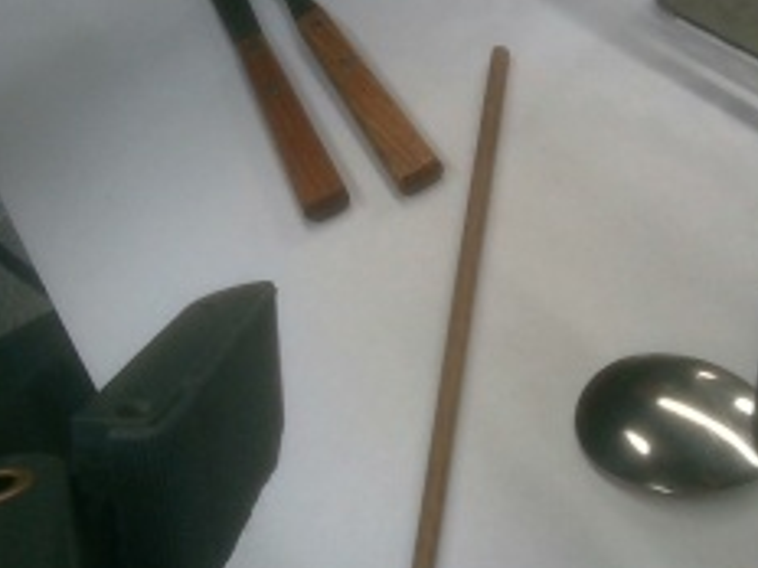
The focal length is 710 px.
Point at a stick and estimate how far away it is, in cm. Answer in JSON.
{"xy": [481, 187], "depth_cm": 23.4}
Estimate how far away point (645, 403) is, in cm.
18.6
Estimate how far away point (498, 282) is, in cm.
21.6
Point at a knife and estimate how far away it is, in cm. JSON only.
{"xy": [318, 184], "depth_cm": 23.7}
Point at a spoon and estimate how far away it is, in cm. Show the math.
Location: (664, 416)
Opposite edges: (655, 353), (679, 494)
Apparent size = sqrt((679 - 655)**2 + (494 - 353)**2) = 143 px
Real size ~ 3.8 cm
Depth = focal length * real size / apparent size = 710 * 3.8 / 143 = 18.9 cm
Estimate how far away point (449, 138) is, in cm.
24.8
